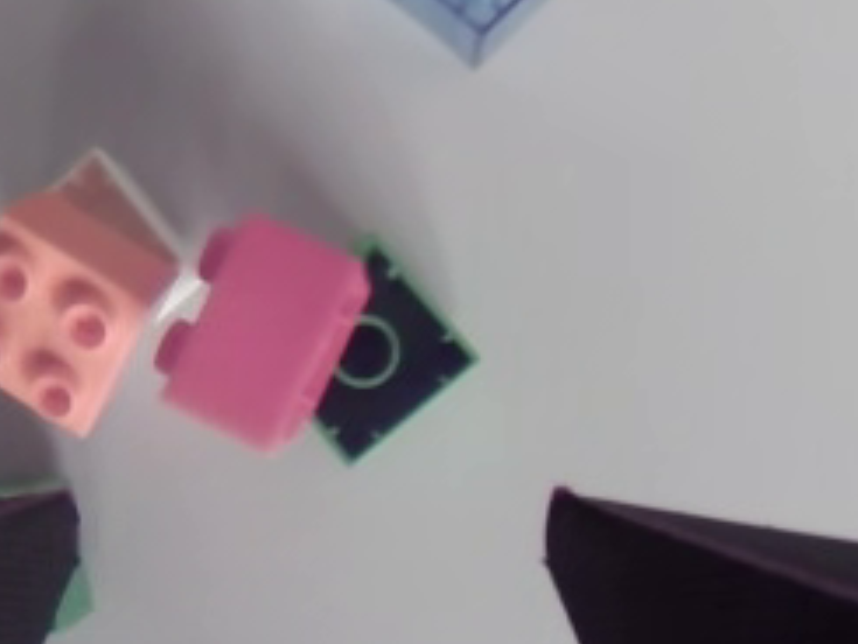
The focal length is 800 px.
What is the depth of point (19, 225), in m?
0.13
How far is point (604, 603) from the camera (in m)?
0.09
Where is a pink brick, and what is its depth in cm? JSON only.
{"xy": [250, 358], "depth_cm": 11.6}
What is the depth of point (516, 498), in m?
0.16
